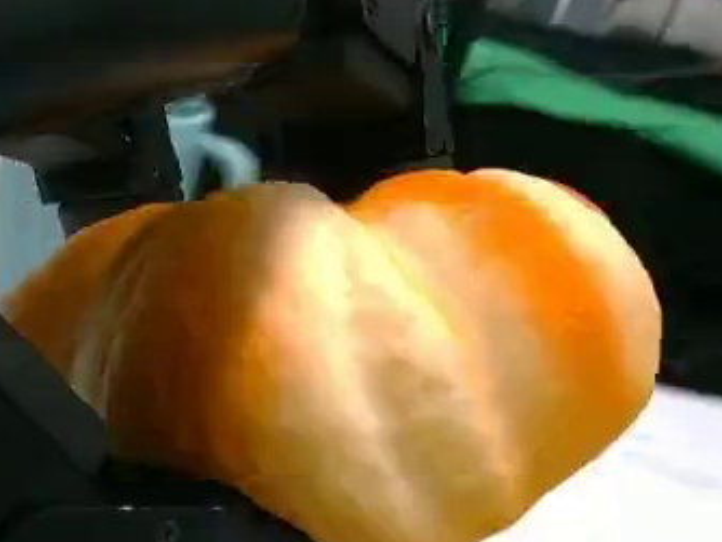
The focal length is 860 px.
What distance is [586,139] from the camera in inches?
26.67

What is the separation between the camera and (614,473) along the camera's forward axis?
1.140 feet

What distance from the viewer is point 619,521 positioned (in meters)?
0.315

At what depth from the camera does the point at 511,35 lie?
0.965 m

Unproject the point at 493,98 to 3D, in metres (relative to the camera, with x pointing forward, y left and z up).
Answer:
(0.683, -0.105, 0.138)

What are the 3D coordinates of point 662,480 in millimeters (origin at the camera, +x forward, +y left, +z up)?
(353, -123, -86)

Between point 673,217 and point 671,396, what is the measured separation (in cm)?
27.3

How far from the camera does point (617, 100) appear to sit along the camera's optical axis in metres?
0.791

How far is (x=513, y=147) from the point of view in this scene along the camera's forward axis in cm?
67.6

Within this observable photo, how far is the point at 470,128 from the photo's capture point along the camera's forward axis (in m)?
0.675

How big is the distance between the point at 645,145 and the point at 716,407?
292 mm

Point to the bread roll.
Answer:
[364, 359]

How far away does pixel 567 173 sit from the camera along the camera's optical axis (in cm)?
67.7
